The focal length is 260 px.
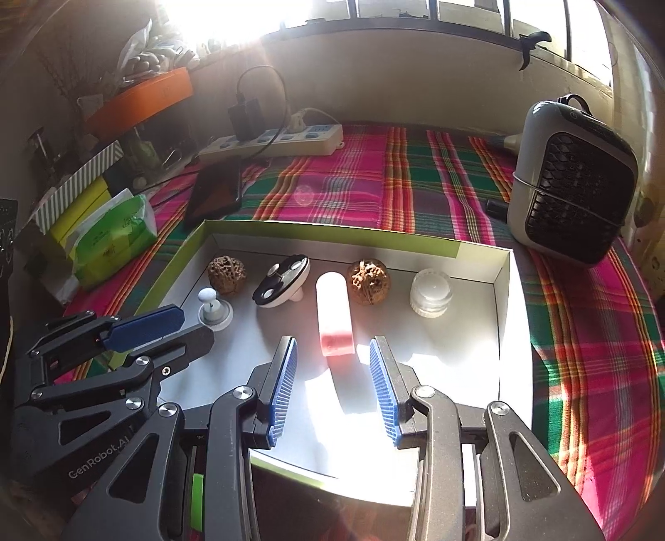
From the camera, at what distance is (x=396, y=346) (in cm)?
14.5

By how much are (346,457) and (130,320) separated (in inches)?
5.63

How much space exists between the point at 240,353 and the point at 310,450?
77 mm

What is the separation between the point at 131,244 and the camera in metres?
0.228

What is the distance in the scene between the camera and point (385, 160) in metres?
0.305

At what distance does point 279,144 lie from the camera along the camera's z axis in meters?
0.334

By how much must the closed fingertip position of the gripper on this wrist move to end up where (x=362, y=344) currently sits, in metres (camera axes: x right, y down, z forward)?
(0.018, 0.003, 0.020)

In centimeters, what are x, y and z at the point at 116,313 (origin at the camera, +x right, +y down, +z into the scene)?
(-22.3, 3.5, 19.5)

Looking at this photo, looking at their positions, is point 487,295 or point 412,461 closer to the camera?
point 412,461

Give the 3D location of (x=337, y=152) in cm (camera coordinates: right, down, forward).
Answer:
(1.0, -18.0, 33.3)

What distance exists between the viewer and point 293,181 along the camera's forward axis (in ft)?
0.930

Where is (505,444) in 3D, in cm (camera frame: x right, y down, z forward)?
(4.9, 4.6, 4.8)

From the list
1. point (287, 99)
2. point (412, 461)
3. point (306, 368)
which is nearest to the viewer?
point (412, 461)

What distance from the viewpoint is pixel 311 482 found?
77 millimetres

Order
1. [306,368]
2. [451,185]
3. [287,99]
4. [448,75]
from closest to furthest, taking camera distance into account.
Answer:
[306,368] → [451,185] → [448,75] → [287,99]

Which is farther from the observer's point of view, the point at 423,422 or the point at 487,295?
the point at 487,295

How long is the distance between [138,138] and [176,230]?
29.8 centimetres

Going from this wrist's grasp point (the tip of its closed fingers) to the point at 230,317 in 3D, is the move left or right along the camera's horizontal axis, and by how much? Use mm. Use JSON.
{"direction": "left", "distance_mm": 70}

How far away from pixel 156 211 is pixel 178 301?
0.727ft

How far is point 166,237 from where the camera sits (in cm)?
25.8

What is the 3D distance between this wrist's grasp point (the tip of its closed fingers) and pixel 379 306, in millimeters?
50

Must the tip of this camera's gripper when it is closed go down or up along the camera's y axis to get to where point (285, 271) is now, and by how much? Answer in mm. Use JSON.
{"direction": "up", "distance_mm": 42}

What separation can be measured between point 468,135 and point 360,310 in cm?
40.9

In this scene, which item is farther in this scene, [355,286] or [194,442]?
[355,286]

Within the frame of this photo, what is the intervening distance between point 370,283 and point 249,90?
50.3 cm

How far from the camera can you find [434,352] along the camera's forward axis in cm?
13.9

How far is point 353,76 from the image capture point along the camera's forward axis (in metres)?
0.357
